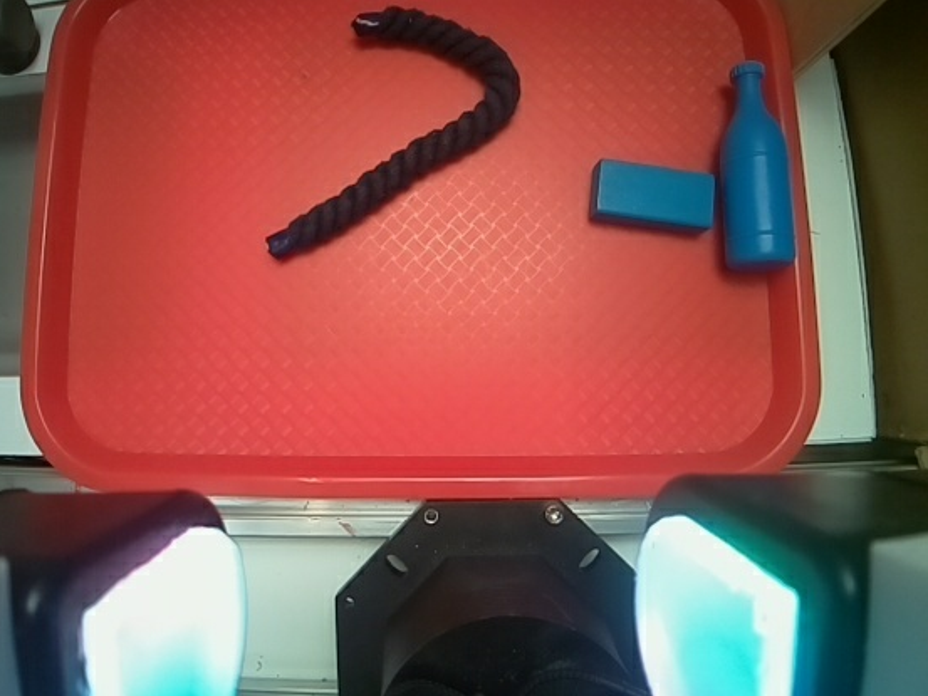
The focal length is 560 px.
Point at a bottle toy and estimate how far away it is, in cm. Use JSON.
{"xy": [754, 188], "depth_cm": 26.8}
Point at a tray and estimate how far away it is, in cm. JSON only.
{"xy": [410, 420], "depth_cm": 28.5}
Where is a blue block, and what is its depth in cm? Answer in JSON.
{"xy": [650, 195], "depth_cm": 28.1}
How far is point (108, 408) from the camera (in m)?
0.291
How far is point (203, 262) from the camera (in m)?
0.296
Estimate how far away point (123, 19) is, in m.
0.312
